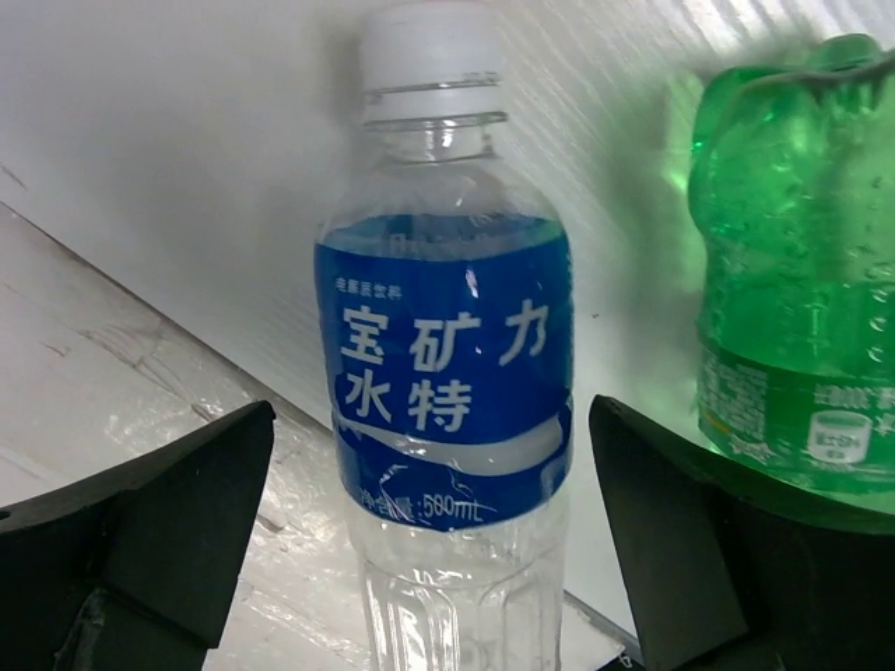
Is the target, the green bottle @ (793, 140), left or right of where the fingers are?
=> Confirmed: right.
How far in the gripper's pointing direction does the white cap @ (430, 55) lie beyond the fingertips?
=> Around 2.4 in to go.
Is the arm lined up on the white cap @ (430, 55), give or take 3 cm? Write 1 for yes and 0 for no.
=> 0
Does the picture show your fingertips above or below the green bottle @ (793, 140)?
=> The fingertips appear below the green bottle @ (793, 140) in the picture.
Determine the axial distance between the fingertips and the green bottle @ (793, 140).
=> The green bottle @ (793, 140): 0.8 in.
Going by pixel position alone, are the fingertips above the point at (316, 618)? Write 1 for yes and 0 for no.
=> 1.
